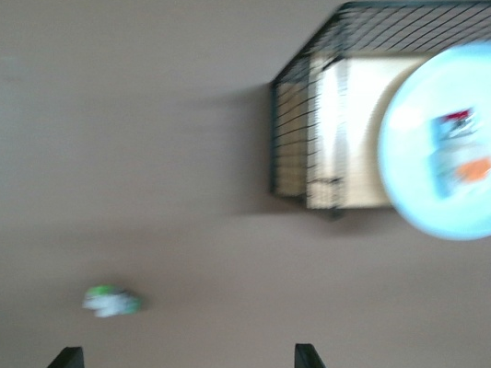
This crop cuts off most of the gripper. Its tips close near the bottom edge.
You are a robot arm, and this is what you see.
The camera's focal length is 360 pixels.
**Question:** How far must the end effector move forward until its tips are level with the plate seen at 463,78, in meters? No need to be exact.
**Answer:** roughly 0.19 m

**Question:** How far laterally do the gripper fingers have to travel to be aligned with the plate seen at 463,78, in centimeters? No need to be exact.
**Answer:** 25 cm to the right

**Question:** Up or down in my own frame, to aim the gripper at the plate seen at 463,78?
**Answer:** up

